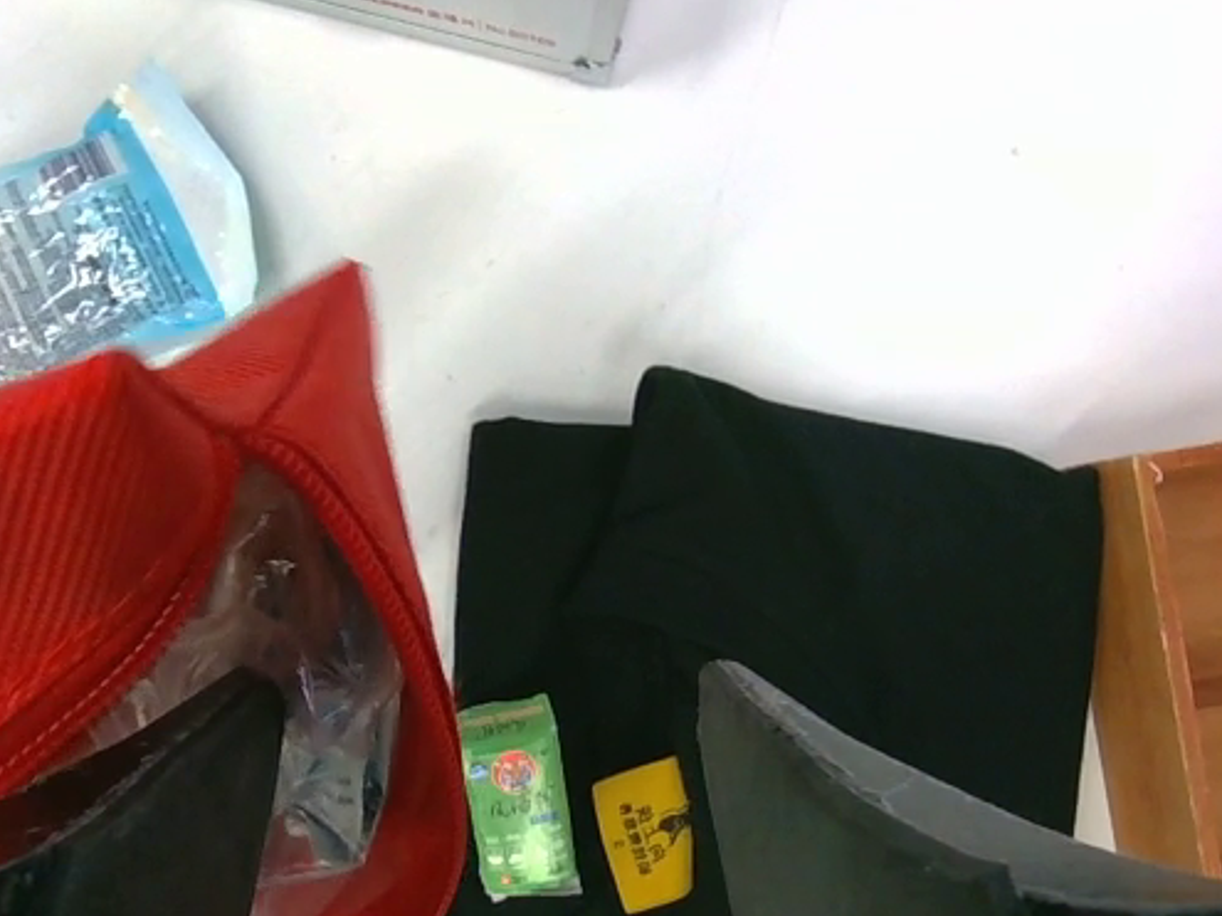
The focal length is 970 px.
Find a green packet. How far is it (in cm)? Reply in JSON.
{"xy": [514, 778], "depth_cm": 32.6}
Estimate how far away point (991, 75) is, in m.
0.367
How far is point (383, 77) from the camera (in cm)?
37.1
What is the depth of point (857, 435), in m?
0.345
